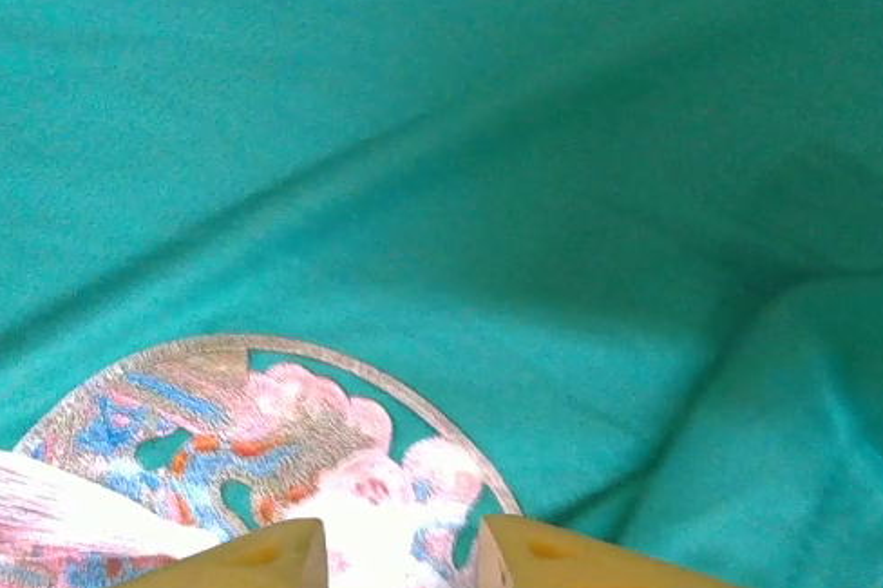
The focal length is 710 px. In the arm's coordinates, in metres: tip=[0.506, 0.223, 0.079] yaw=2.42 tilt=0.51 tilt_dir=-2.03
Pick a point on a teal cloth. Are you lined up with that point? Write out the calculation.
Teal cloth: at (583, 136)
Where the gripper would land: (439, 463)
Gap right in the picture: about 0.032 m
Gap up in the picture: about 0.070 m
Picture right, in the arm's axes = (cos(yaw), sin(yaw)) = (cos(2.42), sin(2.42)) = (-0.751, 0.661)
Picture up, in the arm's axes = (-sin(yaw), cos(yaw)) = (-0.661, -0.751)
Move = gap right * picture right + gap up * picture up = 0.032 * (-0.751, 0.661) + 0.070 * (-0.661, -0.751) = (-0.070, -0.031) m
Goal = tip + move = (0.506, 0.223) + (-0.070, -0.031) = (0.436, 0.192) m
Distance to move = sqrt((-0.070)^2 + (-0.031)^2) = 0.077 m
Lined up (within 0.02 m)? 0.077 >= 0.02, so no
